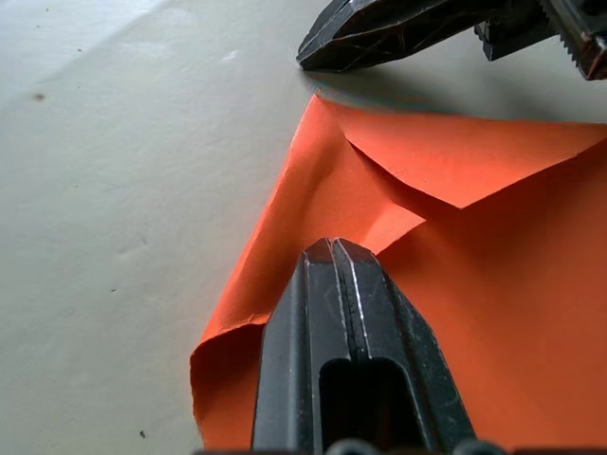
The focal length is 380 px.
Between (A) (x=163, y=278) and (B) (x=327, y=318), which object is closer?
(B) (x=327, y=318)

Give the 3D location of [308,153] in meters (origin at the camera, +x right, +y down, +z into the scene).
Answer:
(0.002, -0.023, 0.121)

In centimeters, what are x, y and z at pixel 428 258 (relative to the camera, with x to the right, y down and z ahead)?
(3.5, 0.9, 10.4)

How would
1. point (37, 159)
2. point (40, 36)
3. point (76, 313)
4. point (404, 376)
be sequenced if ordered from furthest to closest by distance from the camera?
point (40, 36), point (37, 159), point (76, 313), point (404, 376)

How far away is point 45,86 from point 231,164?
7.6 cm

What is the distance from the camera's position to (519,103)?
152 millimetres

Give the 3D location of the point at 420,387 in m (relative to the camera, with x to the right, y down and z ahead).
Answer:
(0.018, 0.025, 0.056)

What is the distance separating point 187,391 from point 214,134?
0.265 feet

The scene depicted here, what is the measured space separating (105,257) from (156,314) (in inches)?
0.88

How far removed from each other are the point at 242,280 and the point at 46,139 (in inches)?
3.22

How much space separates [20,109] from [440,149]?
0.462 feet

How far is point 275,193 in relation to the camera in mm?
112

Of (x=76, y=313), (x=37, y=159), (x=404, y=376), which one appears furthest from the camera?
(x=37, y=159)

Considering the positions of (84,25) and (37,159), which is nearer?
(37,159)

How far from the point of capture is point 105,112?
0.419 feet

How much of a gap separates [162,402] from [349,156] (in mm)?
88

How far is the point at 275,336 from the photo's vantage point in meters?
0.06

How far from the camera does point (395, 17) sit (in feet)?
0.41

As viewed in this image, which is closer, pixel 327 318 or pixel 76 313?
pixel 327 318

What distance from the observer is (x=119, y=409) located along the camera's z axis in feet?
0.27

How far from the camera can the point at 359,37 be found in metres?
0.13

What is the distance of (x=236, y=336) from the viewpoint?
0.09 m

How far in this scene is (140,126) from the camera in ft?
0.41
